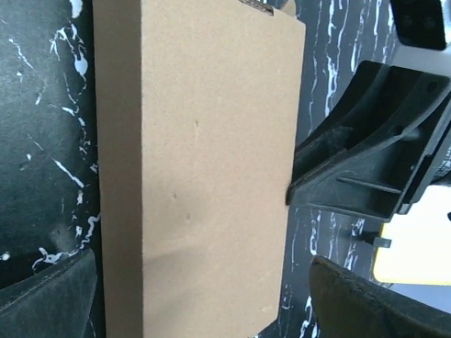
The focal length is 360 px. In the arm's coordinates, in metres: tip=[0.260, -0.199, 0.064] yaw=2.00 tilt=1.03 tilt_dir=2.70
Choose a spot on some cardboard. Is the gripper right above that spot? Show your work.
Cardboard: at (197, 73)
Where the gripper would land: (169, 253)
Error right in the image ~ 0.018 m
Error up in the image ~ 0.076 m
Image right, in the arm's axes = (cos(yaw), sin(yaw)) = (cos(2.00), sin(2.00)) = (-0.416, 0.909)
Image up, in the arm's axes = (-sin(yaw), cos(yaw)) = (-0.909, -0.416)
Move = error right * image right + error up * image up = 0.018 * (-0.416, 0.909) + 0.076 * (-0.909, -0.416) = (-0.077, -0.015) m
New position = tip + move = (0.260, -0.199) + (-0.077, -0.015) = (0.183, -0.214) m
Distance to move = sqrt((-0.077)**2 + (-0.015)**2) = 0.078 m
Lined up (within 0.02 m)? 0.078 >= 0.02, so no
